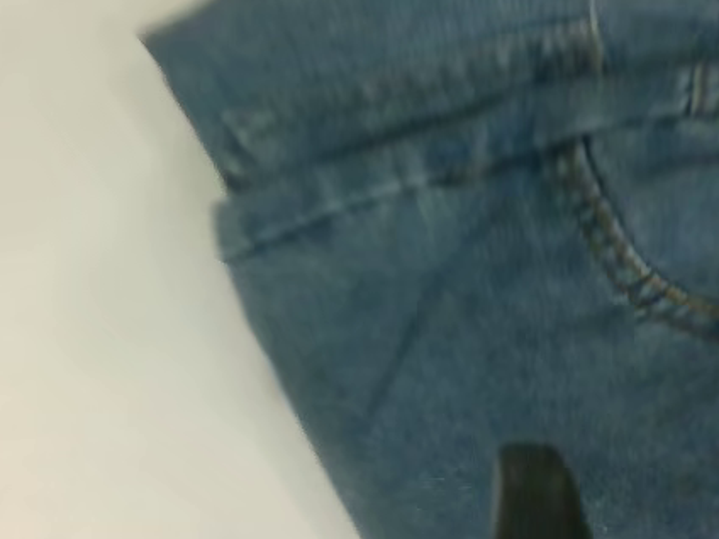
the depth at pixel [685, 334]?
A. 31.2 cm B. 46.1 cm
A. 31.2 cm
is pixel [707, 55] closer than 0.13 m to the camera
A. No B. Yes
A. No
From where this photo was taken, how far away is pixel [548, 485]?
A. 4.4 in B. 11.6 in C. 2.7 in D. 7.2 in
A. 4.4 in
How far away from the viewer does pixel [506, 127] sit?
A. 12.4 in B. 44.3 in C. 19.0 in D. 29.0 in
A. 12.4 in
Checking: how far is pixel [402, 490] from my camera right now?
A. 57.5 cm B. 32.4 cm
B. 32.4 cm
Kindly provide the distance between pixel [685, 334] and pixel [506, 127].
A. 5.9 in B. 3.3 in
B. 3.3 in
